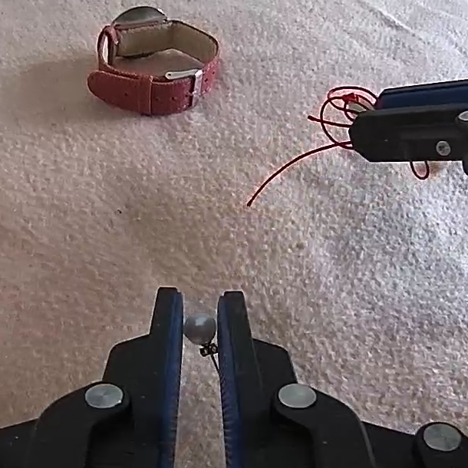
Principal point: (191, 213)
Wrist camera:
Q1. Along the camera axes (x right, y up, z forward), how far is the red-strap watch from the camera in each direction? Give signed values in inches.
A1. (-1.0, 3.0, 8.9)

